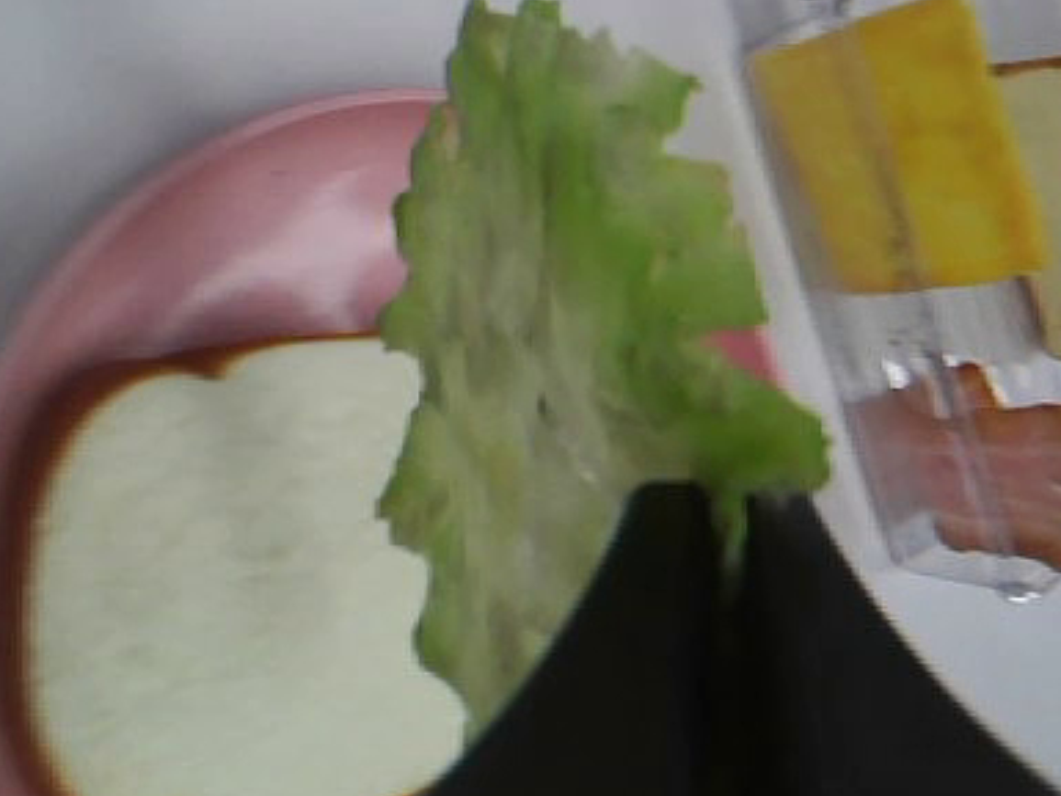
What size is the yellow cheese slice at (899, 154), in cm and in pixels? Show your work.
Physical span ≈ 7.7 cm
Edges: (856, 23), (943, 284)
Span in pixels = √((943 - 856)² + (284 - 23)²) = 275 px
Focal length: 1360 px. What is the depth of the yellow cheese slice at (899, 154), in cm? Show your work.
Distance from the camera = focal length · physical span / span in pixels = 1360 · 7.7 / 275 = 38.1 cm
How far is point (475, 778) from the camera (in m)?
0.074
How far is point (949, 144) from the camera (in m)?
0.371
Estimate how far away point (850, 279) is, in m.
0.412
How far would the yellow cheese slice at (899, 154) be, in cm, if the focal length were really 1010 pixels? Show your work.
Distance from the camera = focal length · physical span / span in pixels = 1010 · 7.7 / 275 = 28.3 cm
